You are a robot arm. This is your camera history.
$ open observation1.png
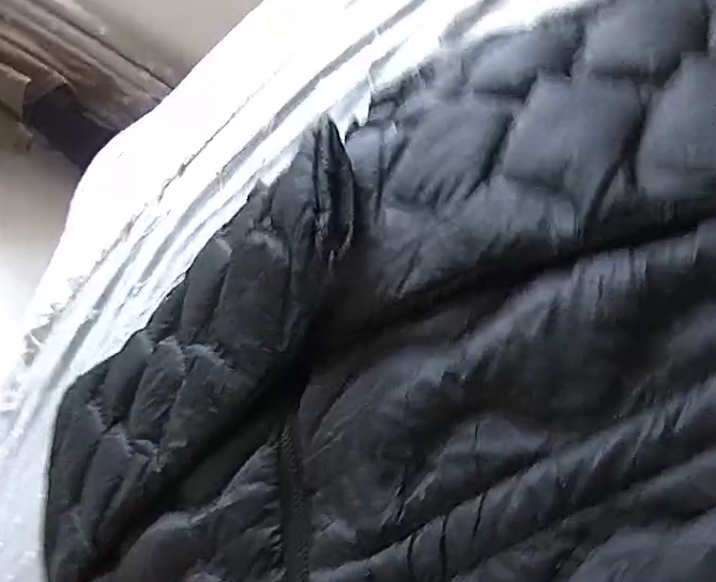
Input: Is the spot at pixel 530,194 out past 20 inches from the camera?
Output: no
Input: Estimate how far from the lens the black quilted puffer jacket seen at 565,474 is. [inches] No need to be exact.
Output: around 7 inches
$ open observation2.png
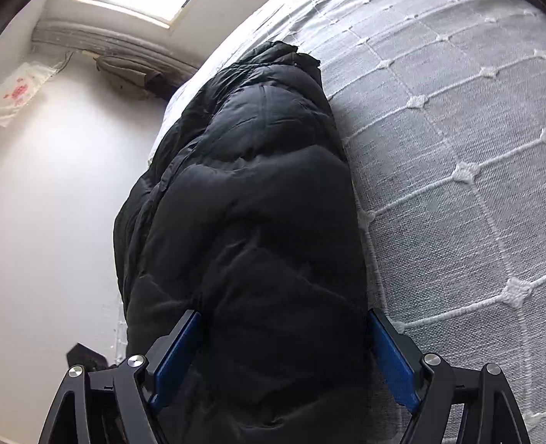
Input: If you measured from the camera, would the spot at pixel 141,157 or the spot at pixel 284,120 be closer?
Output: the spot at pixel 284,120
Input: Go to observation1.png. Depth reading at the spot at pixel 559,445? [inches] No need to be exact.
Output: around 8 inches
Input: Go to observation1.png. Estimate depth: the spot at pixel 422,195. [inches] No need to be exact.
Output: around 12 inches
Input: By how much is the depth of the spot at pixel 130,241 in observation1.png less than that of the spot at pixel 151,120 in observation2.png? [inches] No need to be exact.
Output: 51 inches
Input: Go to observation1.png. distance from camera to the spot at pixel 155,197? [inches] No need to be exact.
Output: around 33 inches
